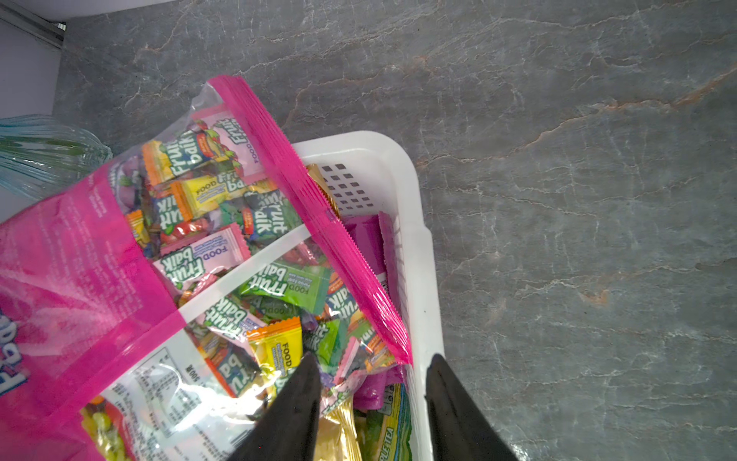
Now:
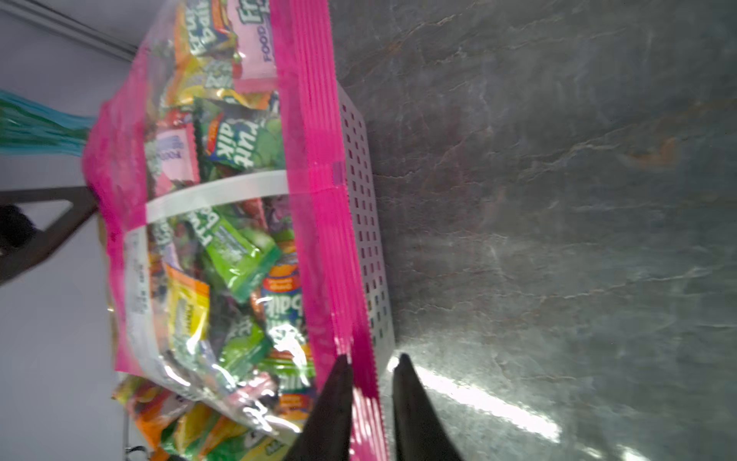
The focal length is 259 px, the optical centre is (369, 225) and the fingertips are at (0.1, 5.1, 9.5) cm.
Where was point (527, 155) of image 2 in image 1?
[522, 279]
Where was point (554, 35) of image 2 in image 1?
[543, 202]
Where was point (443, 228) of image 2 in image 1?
[456, 322]
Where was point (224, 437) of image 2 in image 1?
out of view
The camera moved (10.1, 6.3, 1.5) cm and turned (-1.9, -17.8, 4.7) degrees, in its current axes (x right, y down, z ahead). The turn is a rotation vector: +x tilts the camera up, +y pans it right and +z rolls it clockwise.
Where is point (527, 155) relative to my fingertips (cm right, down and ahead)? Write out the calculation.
Match in image 1: (522, 279)
Lens distortion: small
Without the rotation = (522, 279) rotated by (1.9, 17.8, -4.7) degrees = (664, 264)
Shift in x = 664 - 527 = 137 px
Pixels from centre = 664 - 369 = 295 px
Depth = (focal length × move right - pixels from centre × move ahead) / shift = (259 × 10.1 - 295 × 1.5) / 137 = (2615.9 - 442.5) / 137 = 2173.4 / 137 = 15.9 cm
Right of the camera ≈ 9.7 cm
Down from the camera ≈ -4.0 cm
From the fingertips = (right, down, depth) - fingertips = (9.7, -4.0, 15.9) - (0.1, 5.1, 9.5) = (9.6, -9.1, 6.4) cm
Would closing now pinch that exact spot? no
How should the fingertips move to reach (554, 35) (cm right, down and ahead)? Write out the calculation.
Match in image 1: (543, 202)
Lens distortion: small
Without the rotation = (543, 202) rotated by (1.9, 17.8, -4.7) degrees = (694, 161)
Shift in x = 694 - 554 = 140 px
Pixels from centre = 694 - 369 = 325 px
Depth = (focal length × move right - pixels from centre × move ahead) / shift = (259 × 10.1 - 325 × 1.5) / 140 = (2615.9 - 487.5) / 140 = 2128.4 / 140 = 15.2 cm
Right of the camera ≈ 10.9 cm
Down from the camera ≈ -10.4 cm
From the fingertips = (right, down, depth) - fingertips = (10.9, -10.4, 15.2) - (0.1, 5.1, 9.5) = (10.8, -15.5, 5.7) cm
Would closing now pinch that exact spot? no
